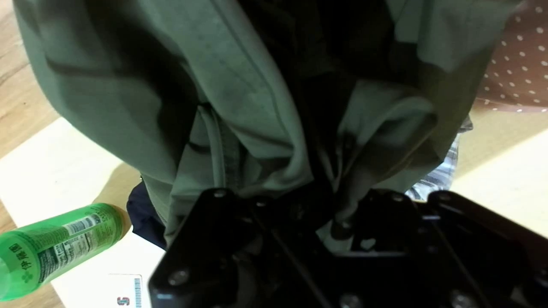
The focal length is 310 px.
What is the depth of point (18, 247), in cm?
30.2
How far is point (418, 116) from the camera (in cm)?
14.3
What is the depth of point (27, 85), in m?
0.96
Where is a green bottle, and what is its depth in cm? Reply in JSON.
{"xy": [64, 248], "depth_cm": 34.5}
